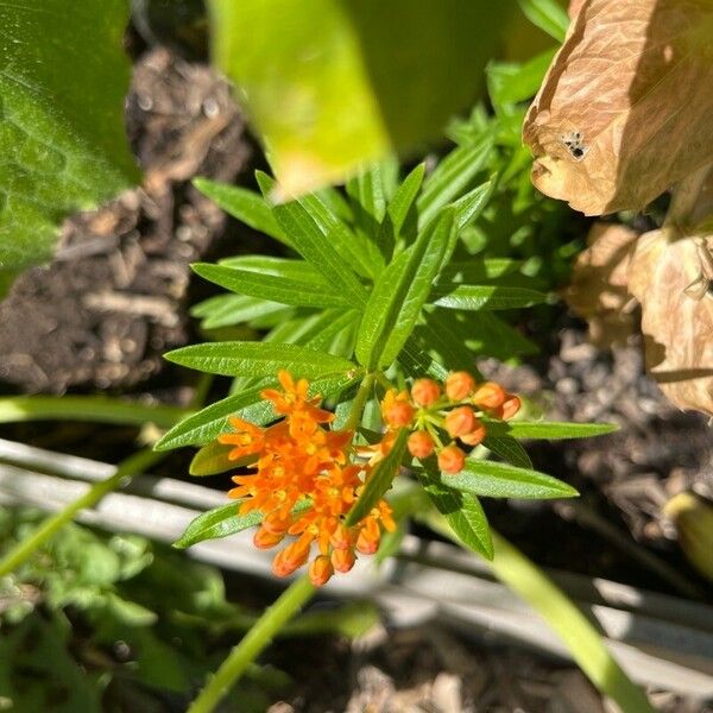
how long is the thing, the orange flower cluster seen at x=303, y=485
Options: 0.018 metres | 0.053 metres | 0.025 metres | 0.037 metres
0.053 metres
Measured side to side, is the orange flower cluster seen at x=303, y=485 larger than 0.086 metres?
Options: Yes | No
No
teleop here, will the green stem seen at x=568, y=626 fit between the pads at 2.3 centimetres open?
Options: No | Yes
Yes
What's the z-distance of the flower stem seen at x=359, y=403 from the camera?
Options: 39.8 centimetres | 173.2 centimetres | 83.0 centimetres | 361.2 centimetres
39.8 centimetres
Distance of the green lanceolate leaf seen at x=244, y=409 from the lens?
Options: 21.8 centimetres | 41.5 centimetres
41.5 centimetres
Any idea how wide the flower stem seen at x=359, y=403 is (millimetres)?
4 millimetres.
